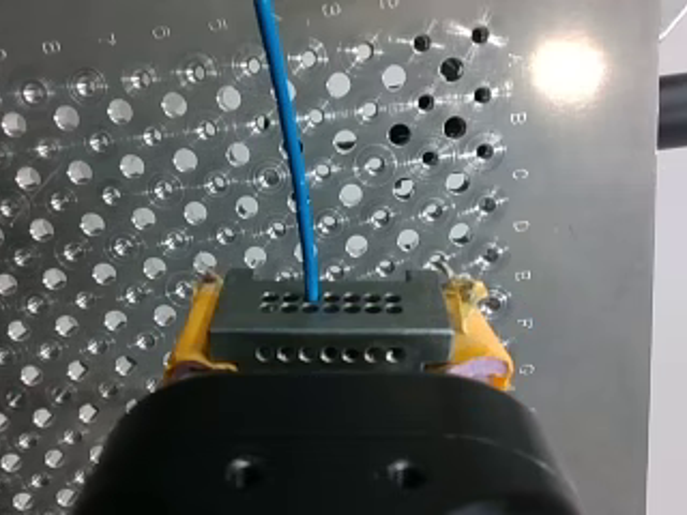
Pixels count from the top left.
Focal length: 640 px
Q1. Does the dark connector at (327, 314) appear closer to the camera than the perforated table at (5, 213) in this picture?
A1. yes

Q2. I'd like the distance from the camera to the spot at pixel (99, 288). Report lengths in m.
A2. 0.259m

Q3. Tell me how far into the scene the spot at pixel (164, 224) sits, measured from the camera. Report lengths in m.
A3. 0.252m

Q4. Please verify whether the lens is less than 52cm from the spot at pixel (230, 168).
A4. yes

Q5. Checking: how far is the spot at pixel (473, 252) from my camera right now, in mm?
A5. 268mm

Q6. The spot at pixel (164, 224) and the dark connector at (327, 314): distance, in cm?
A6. 15.5cm

